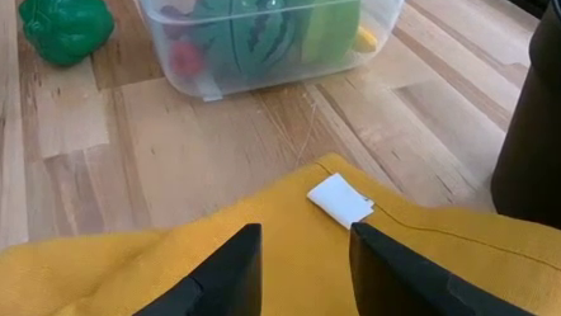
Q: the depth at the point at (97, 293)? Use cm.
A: About 15.4 centimeters.
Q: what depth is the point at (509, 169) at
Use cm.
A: About 20.2 centimeters.
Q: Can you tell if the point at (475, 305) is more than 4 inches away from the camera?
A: Nope.
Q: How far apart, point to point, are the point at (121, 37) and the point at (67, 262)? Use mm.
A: About 194 millimeters.
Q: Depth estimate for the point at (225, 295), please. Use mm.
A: About 67 millimeters.
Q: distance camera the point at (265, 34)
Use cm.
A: About 21.8 centimeters.
